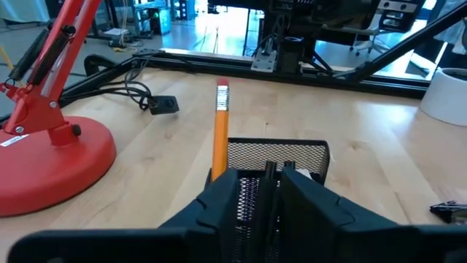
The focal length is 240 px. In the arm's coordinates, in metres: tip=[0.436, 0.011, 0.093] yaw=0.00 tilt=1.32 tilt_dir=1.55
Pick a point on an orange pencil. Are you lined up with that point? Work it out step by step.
Orange pencil: at (220, 128)
Going straight down, the gripper lands at: (248, 222)
Offset right in the picture ≈ -0.019 m
Offset up in the picture ≈ 0.046 m
Picture right, in the arm's axes = (cos(yaw), sin(yaw)) = (cos(0.00), sin(0.00)) = (1.000, 0.000)
Picture up, in the arm's axes = (-sin(yaw), cos(yaw)) = (0.000, 1.000)
Move = offset right * picture right + offset up * picture up = -0.019 * (1.000, 0.000) + 0.046 * (0.000, 1.000) = (-0.019, 0.046) m
New position = tip + move = (0.436, 0.011) + (-0.019, 0.046) = (0.417, 0.057) m
Distance to move = sqrt((-0.019)^2 + 0.046^2) = 0.050 m
Lined up (within 0.02 m)? 0.050 >= 0.02, so no
